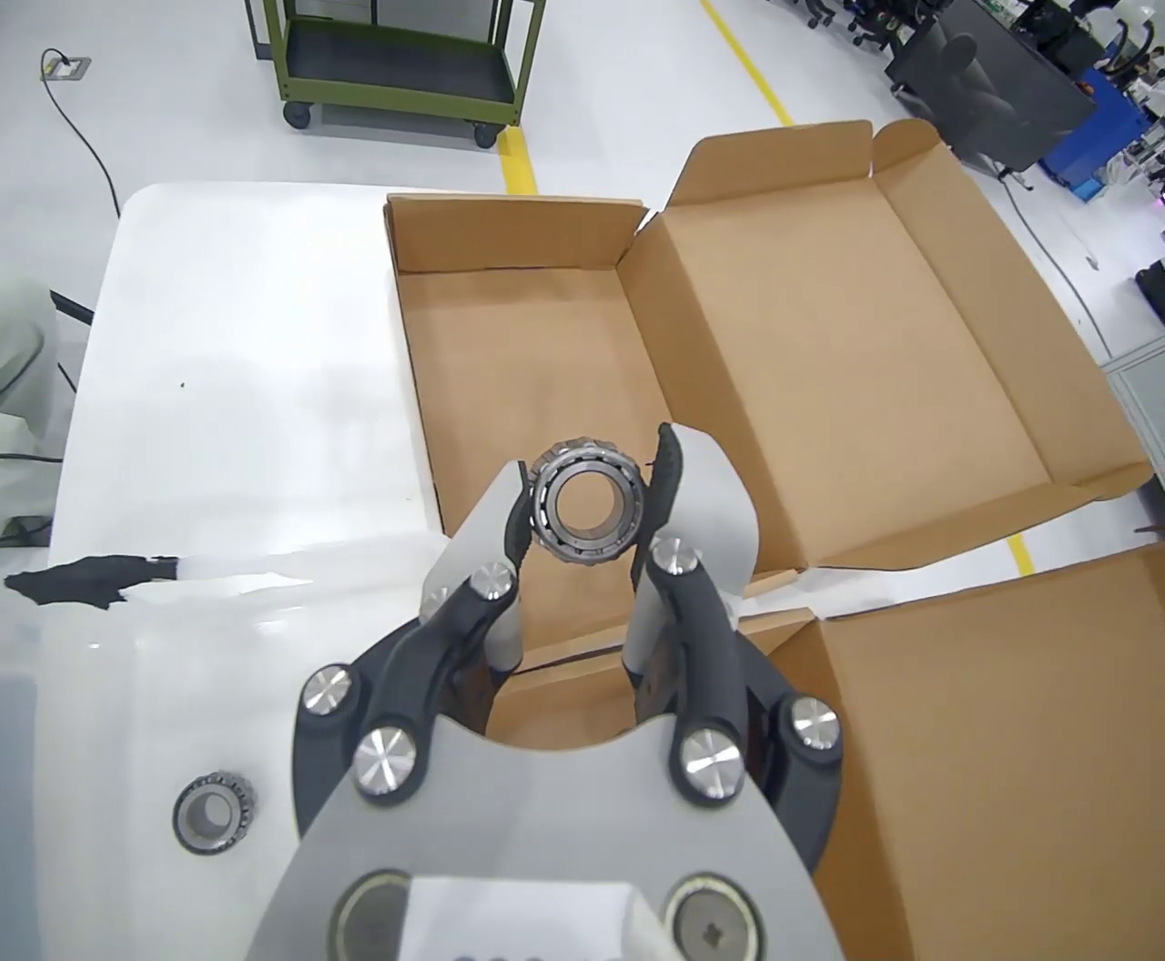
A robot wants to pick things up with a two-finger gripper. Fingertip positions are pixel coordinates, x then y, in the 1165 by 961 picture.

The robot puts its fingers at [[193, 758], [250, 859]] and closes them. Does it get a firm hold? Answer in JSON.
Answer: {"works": true}

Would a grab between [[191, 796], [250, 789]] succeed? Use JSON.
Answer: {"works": false, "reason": "too_narrow"}

